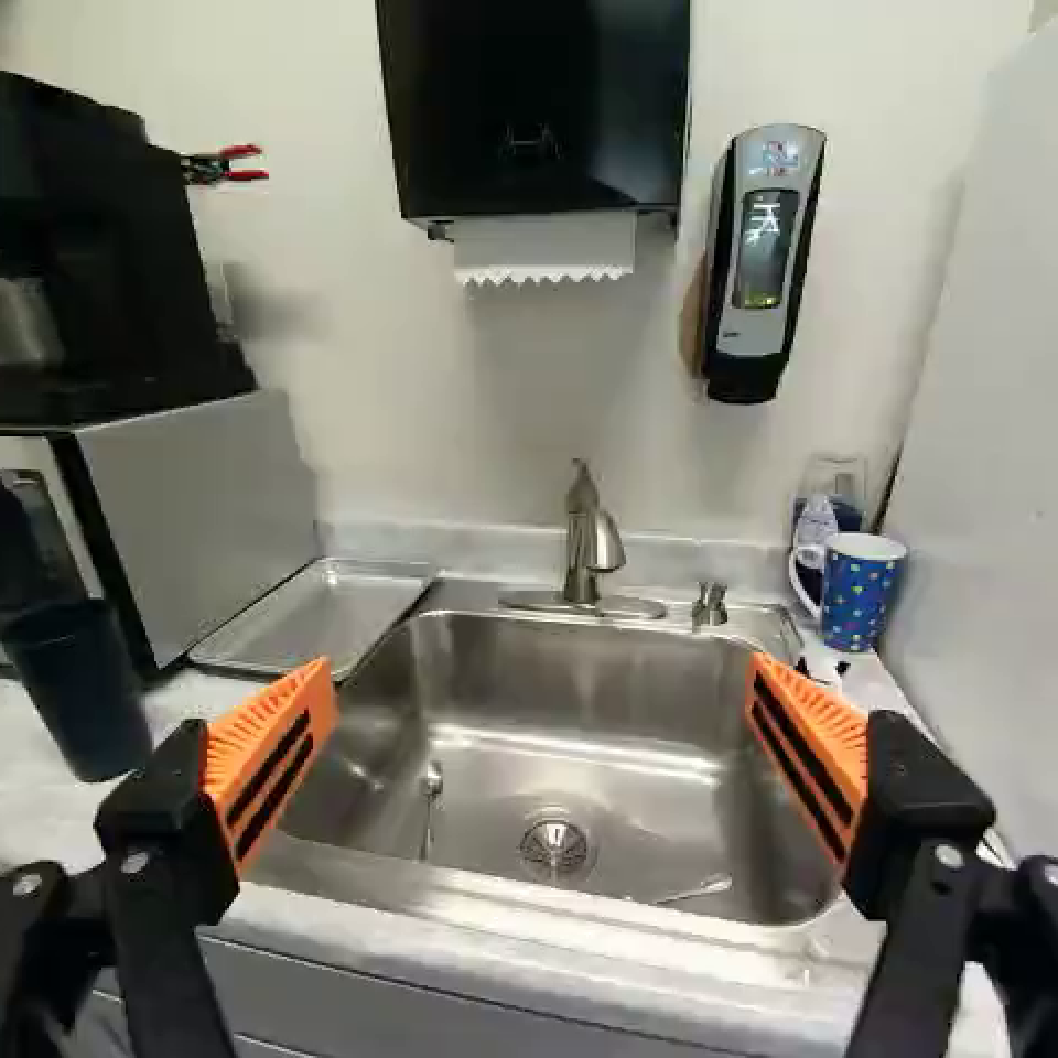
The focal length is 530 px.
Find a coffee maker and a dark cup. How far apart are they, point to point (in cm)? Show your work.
Coffee maker: at (42, 241), depth ~ 57.8 cm
Dark cup: at (67, 651), depth ~ 46.4 cm
Gap in the image plane ~ 46.0 cm
Depth gap = 57.8 - 46.4 = 11.4 cm
Distance = sqrt(gap in the image plane**2 + depth gap**2) = sqrt(46.0**2 + 11.4**2) = 47.4 cm
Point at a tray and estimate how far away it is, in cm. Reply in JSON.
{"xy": [336, 607], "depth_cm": 84.6}
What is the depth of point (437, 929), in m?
0.394
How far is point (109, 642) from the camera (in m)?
0.495
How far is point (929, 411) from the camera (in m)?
0.627
